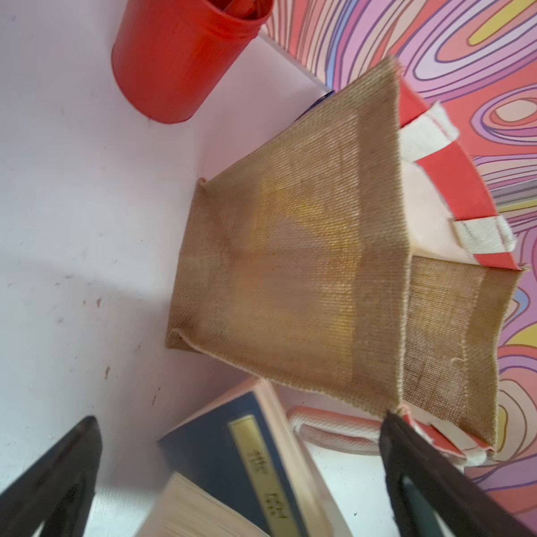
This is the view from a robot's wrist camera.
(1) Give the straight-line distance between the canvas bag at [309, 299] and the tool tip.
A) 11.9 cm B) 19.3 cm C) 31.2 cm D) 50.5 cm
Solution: A) 11.9 cm
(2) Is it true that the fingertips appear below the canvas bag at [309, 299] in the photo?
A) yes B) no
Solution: A) yes
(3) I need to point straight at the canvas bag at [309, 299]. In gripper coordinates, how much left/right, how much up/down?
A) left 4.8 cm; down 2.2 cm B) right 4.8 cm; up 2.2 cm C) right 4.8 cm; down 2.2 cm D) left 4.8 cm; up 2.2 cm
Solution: C) right 4.8 cm; down 2.2 cm
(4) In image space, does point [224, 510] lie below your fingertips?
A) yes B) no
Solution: A) yes
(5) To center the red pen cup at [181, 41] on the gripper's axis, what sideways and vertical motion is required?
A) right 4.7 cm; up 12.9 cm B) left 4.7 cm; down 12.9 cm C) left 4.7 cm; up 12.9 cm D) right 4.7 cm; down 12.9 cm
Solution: C) left 4.7 cm; up 12.9 cm
